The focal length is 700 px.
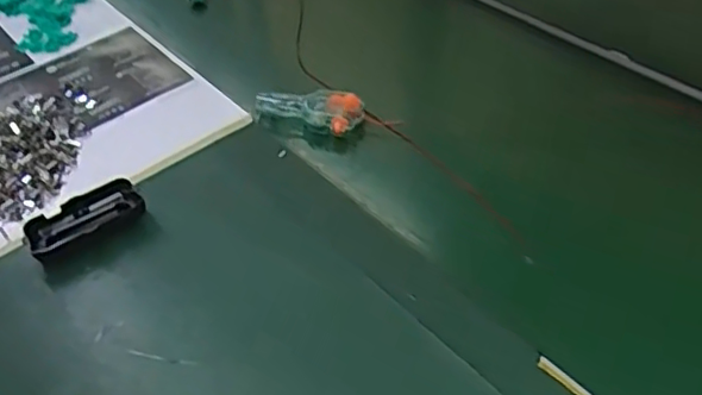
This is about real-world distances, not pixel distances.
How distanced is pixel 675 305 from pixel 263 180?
53.5 cm

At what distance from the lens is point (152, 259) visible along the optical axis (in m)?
0.659

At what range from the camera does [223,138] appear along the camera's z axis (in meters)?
0.773

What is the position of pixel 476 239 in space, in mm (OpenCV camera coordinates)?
(119, 40, 661)

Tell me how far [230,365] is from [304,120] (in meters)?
0.316

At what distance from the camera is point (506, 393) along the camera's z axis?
52.5 centimetres

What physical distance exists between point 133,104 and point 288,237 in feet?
0.975

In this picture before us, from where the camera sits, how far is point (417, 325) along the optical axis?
57.8 cm

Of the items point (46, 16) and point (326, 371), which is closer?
point (326, 371)

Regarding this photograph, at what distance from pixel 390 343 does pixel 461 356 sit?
5.8 centimetres

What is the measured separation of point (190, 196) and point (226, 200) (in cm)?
3.6

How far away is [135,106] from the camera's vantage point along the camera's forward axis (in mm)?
845

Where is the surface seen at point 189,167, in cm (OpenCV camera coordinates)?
(-17.2, -3.2, 74.4)

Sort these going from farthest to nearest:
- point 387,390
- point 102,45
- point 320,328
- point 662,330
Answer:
1. point 102,45
2. point 662,330
3. point 320,328
4. point 387,390

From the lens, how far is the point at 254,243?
683 mm

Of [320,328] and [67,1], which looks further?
[67,1]

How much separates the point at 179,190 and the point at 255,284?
0.144 metres

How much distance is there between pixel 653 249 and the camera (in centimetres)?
89.7

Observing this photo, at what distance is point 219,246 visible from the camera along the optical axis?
2.210 ft

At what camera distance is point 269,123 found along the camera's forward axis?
0.822 metres

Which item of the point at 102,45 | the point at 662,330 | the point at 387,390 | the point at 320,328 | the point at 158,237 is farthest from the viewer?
the point at 102,45

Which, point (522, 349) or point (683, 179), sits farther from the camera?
point (683, 179)

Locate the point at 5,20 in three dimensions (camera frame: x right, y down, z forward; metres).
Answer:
(-0.516, -0.264, 1.043)
